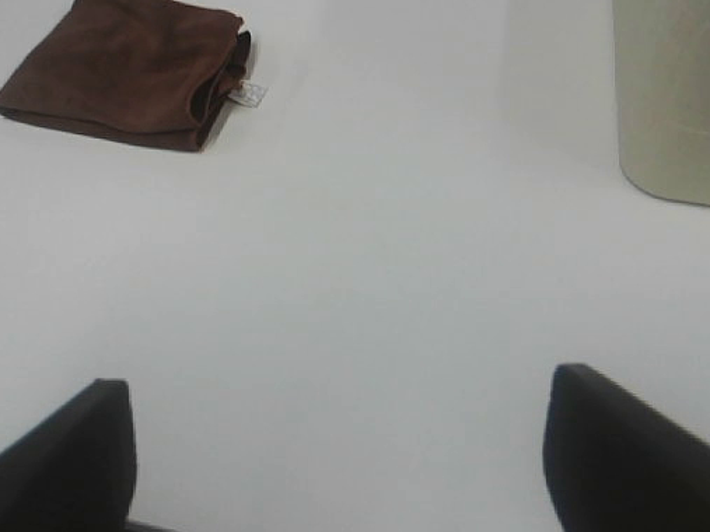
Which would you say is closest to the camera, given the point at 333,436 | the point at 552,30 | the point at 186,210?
the point at 333,436

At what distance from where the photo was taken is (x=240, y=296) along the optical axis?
41.8 cm

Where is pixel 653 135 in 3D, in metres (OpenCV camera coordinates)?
(0.180, -0.079, 0.430)

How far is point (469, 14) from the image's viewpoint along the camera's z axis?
1.914ft

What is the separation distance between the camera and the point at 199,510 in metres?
0.35

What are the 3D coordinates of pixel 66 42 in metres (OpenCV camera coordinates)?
(-0.218, -0.169, 0.521)

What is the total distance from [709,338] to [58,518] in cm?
39.8

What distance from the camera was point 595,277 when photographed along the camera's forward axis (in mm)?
433

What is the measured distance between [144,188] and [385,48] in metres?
0.23

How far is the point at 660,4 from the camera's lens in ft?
1.34

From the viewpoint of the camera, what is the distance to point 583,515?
10.8 centimetres

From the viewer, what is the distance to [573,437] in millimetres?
110

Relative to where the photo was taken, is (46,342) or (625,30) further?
(625,30)

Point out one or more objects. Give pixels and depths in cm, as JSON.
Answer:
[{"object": "small white tag", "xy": [249, 94], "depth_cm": 51.8}]

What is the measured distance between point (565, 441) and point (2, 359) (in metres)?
0.36

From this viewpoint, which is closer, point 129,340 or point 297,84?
point 129,340

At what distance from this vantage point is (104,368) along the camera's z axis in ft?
1.27

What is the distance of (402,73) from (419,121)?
0.05 m
